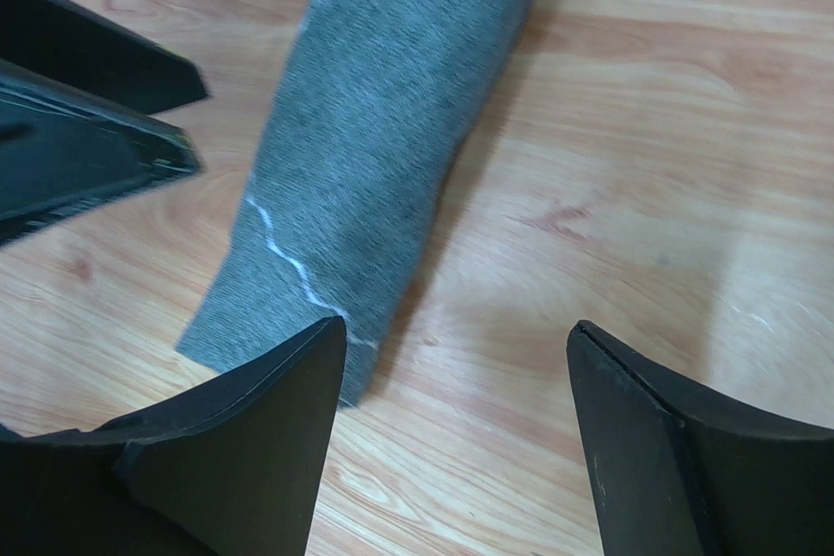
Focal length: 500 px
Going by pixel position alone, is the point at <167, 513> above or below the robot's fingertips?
The point at <167, 513> appears below the robot's fingertips in the photo.
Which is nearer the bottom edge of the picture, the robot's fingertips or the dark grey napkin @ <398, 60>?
The robot's fingertips are closer to the bottom edge than the dark grey napkin @ <398, 60>.
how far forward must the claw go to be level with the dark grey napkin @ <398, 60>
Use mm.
It's 68 mm.
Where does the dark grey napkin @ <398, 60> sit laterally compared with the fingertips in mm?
Probably 17 mm to the left.
